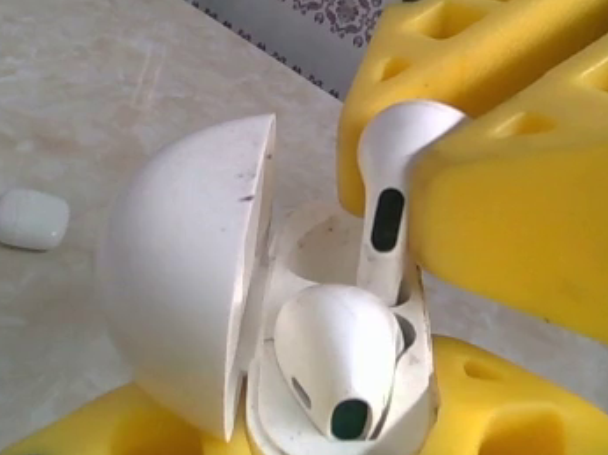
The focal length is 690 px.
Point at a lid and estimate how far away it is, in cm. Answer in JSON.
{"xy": [181, 248], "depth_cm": 6.7}
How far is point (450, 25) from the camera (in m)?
0.111
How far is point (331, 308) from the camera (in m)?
0.070
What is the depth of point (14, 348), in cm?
38.0
